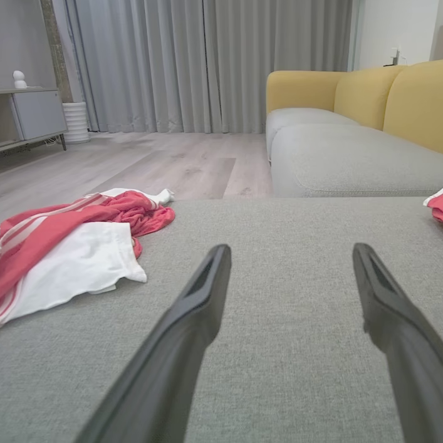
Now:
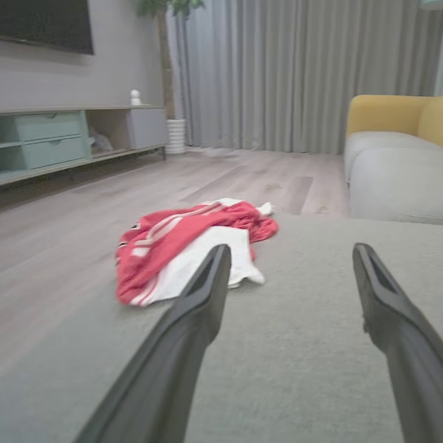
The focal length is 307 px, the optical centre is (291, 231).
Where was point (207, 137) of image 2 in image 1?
[115, 121]
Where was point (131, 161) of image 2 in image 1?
[23, 154]
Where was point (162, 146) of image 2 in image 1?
[60, 135]
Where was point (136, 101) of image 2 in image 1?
[21, 84]
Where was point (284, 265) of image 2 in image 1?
[174, 258]
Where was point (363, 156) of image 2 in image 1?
[281, 134]
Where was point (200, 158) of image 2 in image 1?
[108, 145]
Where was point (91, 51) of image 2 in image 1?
out of view
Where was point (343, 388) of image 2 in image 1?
[223, 384]
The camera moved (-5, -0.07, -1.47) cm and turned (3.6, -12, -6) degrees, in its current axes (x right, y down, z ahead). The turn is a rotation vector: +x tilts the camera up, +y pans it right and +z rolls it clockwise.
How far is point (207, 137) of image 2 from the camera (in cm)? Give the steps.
In image 1: (115, 121)
Lens distortion: small
Corrected for the turn = (115, 121) rotated by (-3.6, 12, 6) degrees = (205, 138)
Shift in x = 205 - 207 = -2 px, too small to triangulate
Depth by eye: about 397.0 cm
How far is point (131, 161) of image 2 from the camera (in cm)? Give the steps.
In image 1: (23, 154)
Lens distortion: too large to triangulate
Depth by eye: about 291.4 cm
